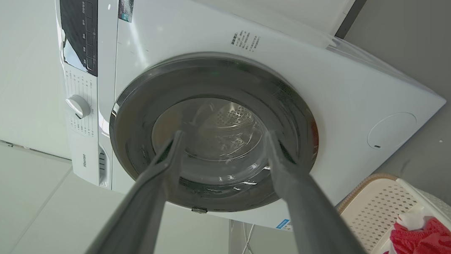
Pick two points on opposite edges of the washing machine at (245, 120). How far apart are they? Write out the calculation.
Actual size ≈ 81.9 cm
Edges: (62, 64), (382, 162)
Size in the image = √((382 − 62)² + (162 − 64)²) = 335 px
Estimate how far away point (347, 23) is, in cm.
86.4
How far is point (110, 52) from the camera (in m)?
0.41
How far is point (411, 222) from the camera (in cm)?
43.9
